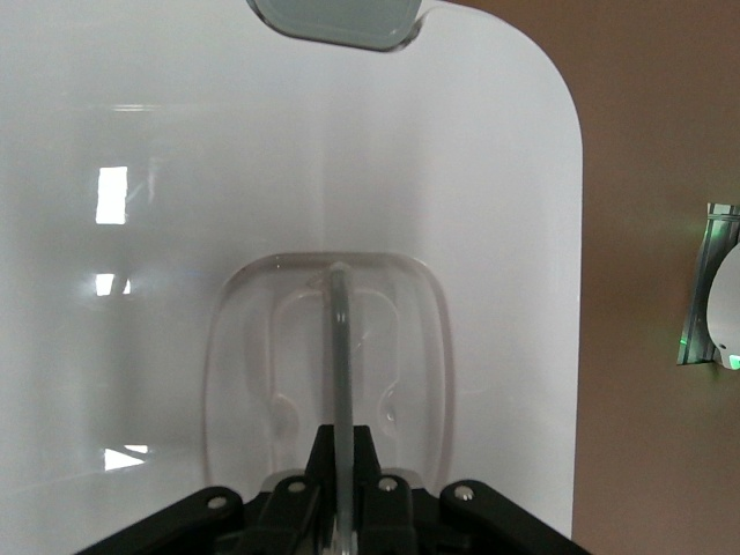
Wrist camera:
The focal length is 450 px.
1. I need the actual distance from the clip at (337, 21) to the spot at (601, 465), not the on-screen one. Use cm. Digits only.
53.4
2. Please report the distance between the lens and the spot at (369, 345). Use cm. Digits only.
17.8
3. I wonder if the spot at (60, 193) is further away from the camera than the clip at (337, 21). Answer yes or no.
no
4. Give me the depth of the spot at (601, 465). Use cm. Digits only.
50.9
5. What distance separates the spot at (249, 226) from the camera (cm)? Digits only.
16.7
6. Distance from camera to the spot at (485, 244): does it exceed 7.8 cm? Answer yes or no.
yes
